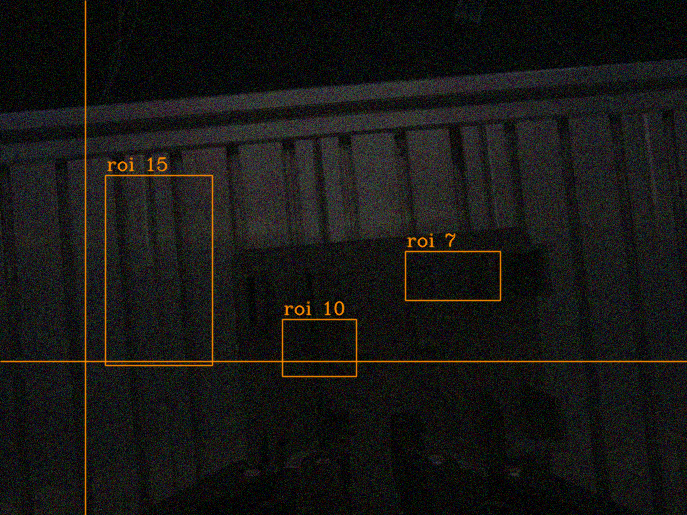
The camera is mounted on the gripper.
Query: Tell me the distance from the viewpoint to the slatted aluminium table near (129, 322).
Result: 29.3 centimeters
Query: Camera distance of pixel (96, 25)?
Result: 113.2 centimeters
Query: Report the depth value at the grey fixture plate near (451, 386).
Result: 28.9 centimeters
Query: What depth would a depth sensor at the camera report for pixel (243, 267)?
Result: 28.9 centimeters
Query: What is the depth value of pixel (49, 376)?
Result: 28.8 centimeters
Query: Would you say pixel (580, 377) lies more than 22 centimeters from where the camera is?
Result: yes
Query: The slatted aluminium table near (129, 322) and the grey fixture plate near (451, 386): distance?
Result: 22.6 centimeters
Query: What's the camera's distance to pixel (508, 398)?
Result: 29.0 centimeters
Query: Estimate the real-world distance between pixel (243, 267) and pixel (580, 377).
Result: 24.8 centimeters
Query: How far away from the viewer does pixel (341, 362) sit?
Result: 28.7 centimeters
